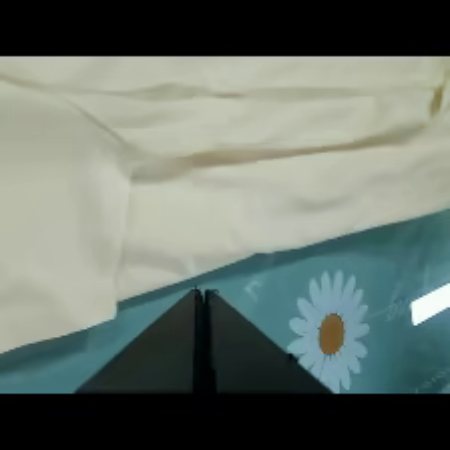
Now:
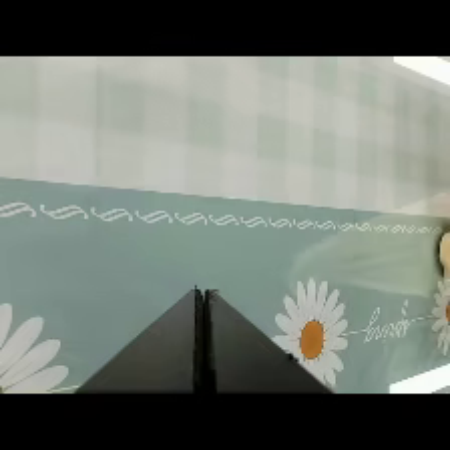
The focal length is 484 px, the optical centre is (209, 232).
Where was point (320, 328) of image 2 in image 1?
[339, 320]
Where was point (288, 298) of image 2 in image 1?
[302, 300]
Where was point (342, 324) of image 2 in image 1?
[362, 310]
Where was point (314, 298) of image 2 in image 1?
[329, 291]
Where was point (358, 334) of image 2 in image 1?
[380, 315]
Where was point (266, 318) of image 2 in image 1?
[280, 326]
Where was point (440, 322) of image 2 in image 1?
out of view
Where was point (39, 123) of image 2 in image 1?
out of view
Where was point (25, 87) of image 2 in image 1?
out of view
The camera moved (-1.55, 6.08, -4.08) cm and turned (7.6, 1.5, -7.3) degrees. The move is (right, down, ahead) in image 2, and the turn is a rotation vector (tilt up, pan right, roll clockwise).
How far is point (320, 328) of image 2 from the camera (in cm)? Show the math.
In image 1: (339, 320)
Lens distortion: small
Corrected for the turn = (339, 320) rotated by (-7.6, -1.5, 7.3) degrees = (313, 403)
Shift in y = 403 − 328 = 75 px
Pixels from centre = 403 − 232 = 171 px
Depth = (focal length × move down − pixels from centre × move ahead) ÷ shift = (484 × 6.08 − 171 × (-4.08)) ÷ 75 = (2942.72 − (-697.68)) ÷ 75 = 3640.4 ÷ 75 = 48.5 cm
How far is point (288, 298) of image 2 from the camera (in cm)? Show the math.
In image 1: (302, 300)
Lens distortion: small
Corrected for the turn = (302, 300) rotated by (-7.6, -1.5, 7.3) degrees = (278, 377)
Shift in y = 377 − 298 = 79 px
Pixels from centre = 377 − 232 = 145 px
Depth = (focal length × move down − pixels from centre × move ahead) ÷ shift = (484 × 6.08 − 145 × (-4.08)) ÷ 79 = (2942.72 − (-591.6)) ÷ 79 = 3534.32 ÷ 79 = 44.7 cm
